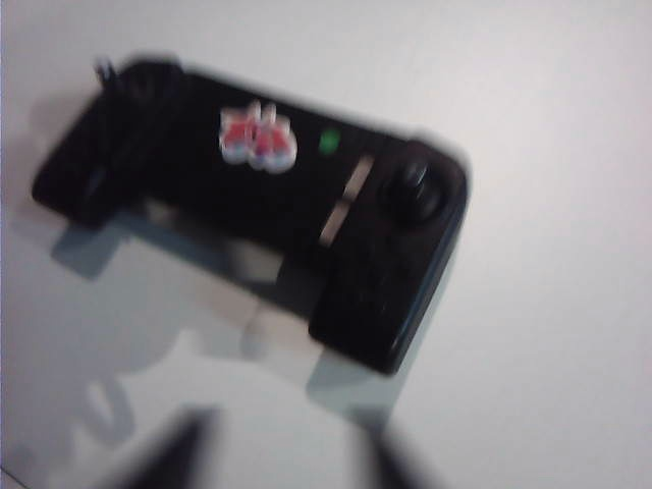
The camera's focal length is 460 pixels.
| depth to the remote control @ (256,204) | 0.22 metres. |
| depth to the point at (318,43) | 0.29 metres. |
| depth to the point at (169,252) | 0.26 metres. |
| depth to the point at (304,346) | 0.22 metres. |
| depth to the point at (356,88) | 0.27 metres. |
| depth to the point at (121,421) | 0.23 metres. |
